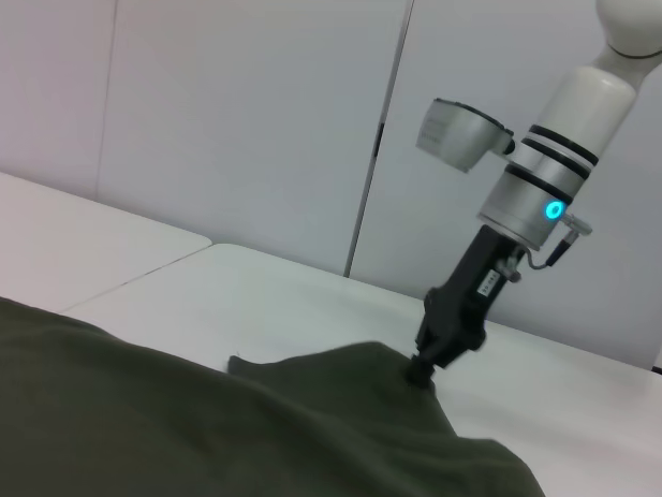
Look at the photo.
Q: what is distance between the point at 170,367 and the point at 197,26
I need it in cm. Roughly is fine.
A: 50
Q: So how far away from us is the point at 173,392 in this picture, in cm? Roughly is fine.
A: 47
Q: camera to the point at 197,26 longer than camera to the point at 170,367? (yes/no)
A: yes
Q: How much more distant from the viewpoint is the point at 64,49 than the point at 531,463, in cm? Roughly is fine.
A: 37
